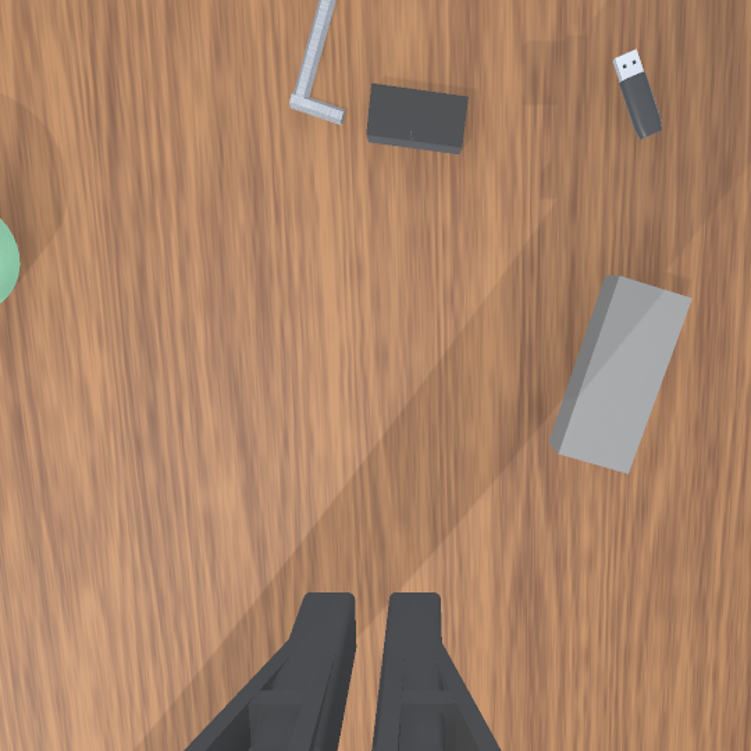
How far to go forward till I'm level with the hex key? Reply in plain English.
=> Close to 249 millimetres.
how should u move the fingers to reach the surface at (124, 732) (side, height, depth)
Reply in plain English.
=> You'd move 181 millimetres to the left, 234 millimetres down and 238 millimetres forward.
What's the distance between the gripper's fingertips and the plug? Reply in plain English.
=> Around 311 millimetres to the plug.
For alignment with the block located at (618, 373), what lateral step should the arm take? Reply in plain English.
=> Best guess: 111 millimetres to the right.
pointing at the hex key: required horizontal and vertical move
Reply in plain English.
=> It needs 52 millimetres to the left and 152 millimetres up.
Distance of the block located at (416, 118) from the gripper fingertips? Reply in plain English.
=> 269 millimetres in a straight line.
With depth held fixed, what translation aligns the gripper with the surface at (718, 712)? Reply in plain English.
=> 195 millimetres to the right and 231 millimetres down in the gripper frame.
